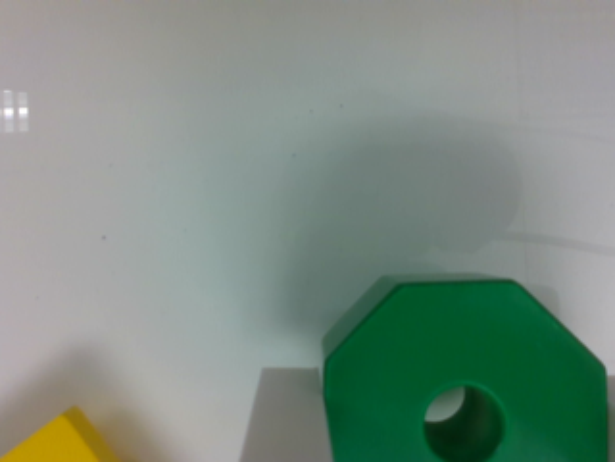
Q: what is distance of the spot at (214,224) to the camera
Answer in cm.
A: I'd say 17.5 cm.
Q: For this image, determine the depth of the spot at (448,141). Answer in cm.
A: Depth: 17.4 cm.
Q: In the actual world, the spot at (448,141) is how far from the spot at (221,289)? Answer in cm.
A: Close to 8.0 cm.
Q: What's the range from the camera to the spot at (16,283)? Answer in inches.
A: About 6.9 in.
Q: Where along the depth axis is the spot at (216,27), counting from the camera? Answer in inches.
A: Close to 6.8 in.
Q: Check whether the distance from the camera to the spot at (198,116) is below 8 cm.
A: no
